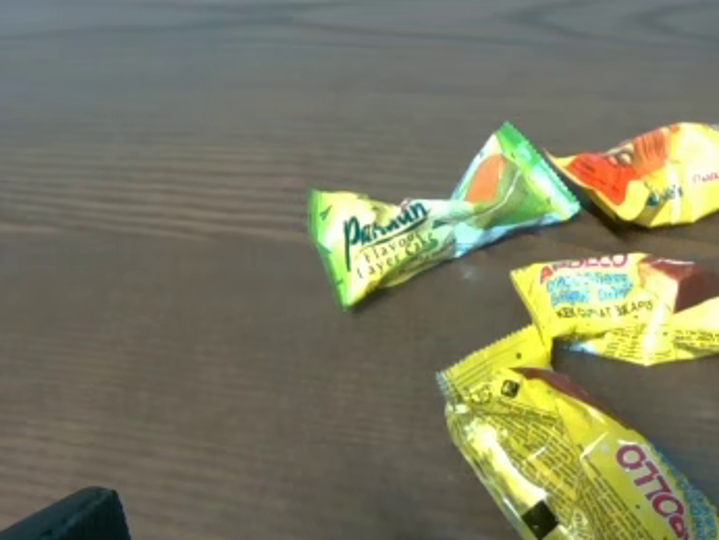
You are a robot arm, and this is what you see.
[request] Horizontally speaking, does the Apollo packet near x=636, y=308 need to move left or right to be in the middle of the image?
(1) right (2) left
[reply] 2
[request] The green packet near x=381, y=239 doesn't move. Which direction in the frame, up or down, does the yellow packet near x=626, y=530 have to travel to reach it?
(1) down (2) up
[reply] 2
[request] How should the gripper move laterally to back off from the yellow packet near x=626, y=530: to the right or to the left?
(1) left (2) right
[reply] 1
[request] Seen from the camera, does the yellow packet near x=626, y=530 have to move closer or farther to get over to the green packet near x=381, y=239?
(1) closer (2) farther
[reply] 2
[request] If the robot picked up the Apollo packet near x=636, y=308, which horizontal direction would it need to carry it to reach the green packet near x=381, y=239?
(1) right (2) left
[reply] 2
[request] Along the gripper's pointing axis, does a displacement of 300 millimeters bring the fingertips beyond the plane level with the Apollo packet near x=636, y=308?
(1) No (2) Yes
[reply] 2
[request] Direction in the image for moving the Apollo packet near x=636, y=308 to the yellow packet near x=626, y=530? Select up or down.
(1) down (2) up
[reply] 1
